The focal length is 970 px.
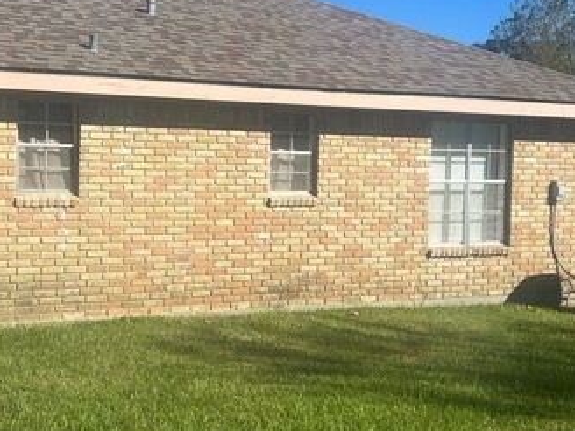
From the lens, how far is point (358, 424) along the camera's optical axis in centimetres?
684

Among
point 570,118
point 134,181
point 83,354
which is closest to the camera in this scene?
point 83,354

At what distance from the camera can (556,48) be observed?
51.2 metres

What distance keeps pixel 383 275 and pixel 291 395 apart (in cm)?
496

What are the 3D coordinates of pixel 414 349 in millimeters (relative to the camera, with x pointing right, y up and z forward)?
(1240, -1312, 9655)

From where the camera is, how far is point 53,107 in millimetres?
10394

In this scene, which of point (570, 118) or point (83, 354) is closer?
point (83, 354)

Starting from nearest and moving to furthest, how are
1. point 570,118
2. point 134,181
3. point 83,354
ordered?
point 83,354, point 134,181, point 570,118

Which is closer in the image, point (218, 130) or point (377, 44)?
point (218, 130)

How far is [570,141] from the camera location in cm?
1348

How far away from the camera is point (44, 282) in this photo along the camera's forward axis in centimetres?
1037

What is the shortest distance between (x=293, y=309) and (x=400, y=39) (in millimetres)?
4917

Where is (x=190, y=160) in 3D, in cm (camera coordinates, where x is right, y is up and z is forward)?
(-112, 63, 1106)

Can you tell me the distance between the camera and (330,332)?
10450 millimetres

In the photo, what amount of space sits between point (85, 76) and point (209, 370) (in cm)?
344

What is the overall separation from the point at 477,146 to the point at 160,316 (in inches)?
193

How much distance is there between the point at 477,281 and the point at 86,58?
601 cm

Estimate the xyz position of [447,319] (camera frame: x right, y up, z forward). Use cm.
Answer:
(186, -121, 1145)

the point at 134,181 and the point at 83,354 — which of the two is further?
the point at 134,181

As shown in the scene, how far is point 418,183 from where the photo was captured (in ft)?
41.0

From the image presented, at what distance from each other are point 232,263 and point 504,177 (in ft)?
13.3

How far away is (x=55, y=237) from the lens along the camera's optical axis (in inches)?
409

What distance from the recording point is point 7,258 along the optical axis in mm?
10144
